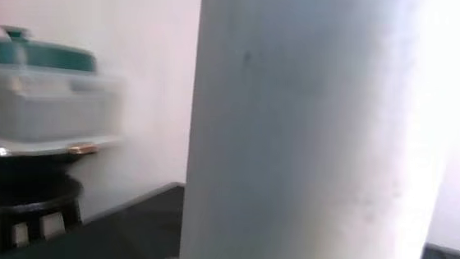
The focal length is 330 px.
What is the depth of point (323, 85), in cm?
4.9
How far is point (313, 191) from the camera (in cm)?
5.2
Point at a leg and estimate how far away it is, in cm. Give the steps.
Position in the image: (300, 177)
Edges: (188, 159), (443, 177)
Size in pixels = sqrt((443 - 188)^2 + (177 - 159)^2) = 256 px
Real size: about 4.4 cm
Distance from the camera = focal length * real size / size in pixels = 330 * 4.4 / 256 = 5.7 cm
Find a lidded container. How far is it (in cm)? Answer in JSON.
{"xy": [29, 104], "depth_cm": 62.5}
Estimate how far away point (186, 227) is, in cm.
6.5
